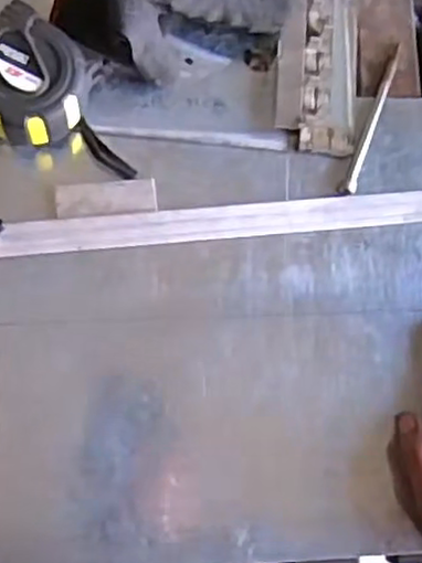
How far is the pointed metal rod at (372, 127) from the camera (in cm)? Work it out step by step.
Edges: (398, 43), (347, 194)
Physical size ≈ 12.4 cm
Size in pixels = √((398 - 347)² + (194 - 43)²) = 159 px
Focal length ≈ 750 px
Distance = focal length × physical size / size in pixels = 750 × 12.4 / 159 = 58.5 cm
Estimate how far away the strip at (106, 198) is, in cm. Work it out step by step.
Edges: (54, 202), (156, 194)
Physical size ≈ 7.6 cm
Size in pixels = √((156 - 54)² + (202 - 194)²) = 102 px
Distance = focal length × physical size / size in pixels = 750 × 7.6 / 102 = 55.9 cm
